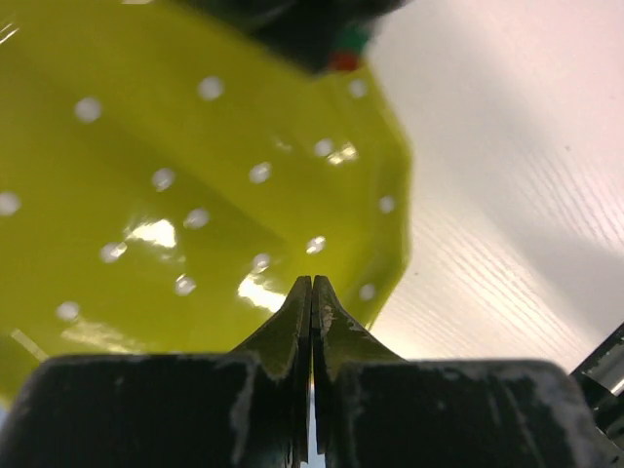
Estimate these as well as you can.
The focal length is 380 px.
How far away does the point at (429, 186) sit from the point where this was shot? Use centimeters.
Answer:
18.4 cm.
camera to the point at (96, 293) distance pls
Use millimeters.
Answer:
153 mm.
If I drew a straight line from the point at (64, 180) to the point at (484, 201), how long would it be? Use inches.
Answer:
7.4 in.
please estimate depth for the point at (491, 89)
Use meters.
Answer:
0.175 m.
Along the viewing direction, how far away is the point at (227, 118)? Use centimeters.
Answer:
14.5 cm.
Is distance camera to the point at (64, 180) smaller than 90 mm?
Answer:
No.
